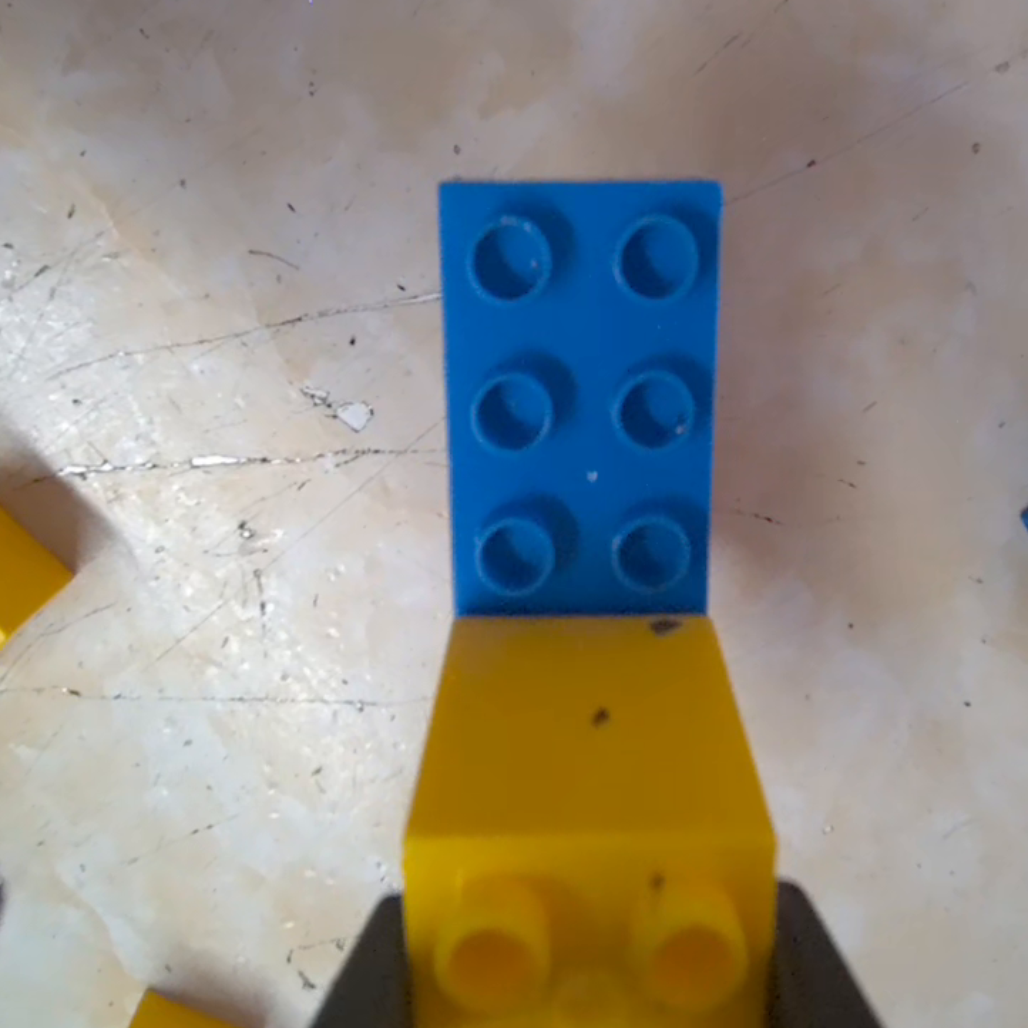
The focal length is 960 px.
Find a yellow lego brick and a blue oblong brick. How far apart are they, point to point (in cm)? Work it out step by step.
Yellow lego brick: at (591, 765), depth ≈ 8.8 cm
Blue oblong brick: at (577, 395), depth ≈ 11.0 cm
Gap in the image plane ≈ 3.2 cm
Depth gap = 11.0 − 8.8 = 2.2 cm
Total distance = √(gap in the image plane² + depth gap²) = √(3.2² + 2.2²) = 3.9 cm
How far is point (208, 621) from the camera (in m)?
0.22
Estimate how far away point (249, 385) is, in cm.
20.7
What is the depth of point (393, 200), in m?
0.20
